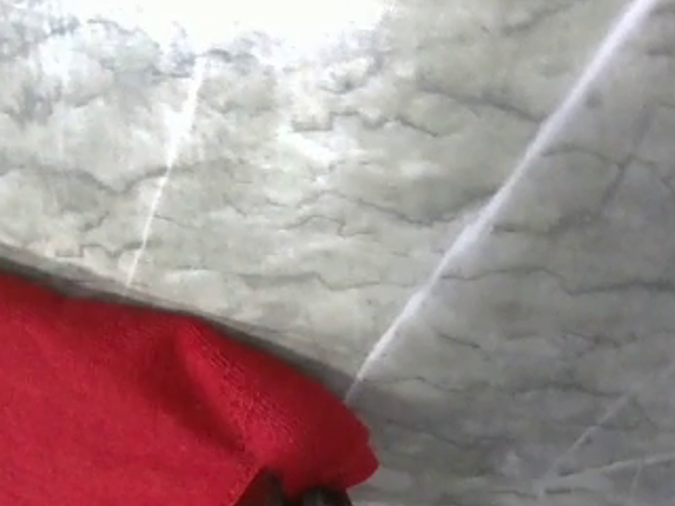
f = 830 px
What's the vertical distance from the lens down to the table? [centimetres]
9.4

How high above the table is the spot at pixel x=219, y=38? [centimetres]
0.0

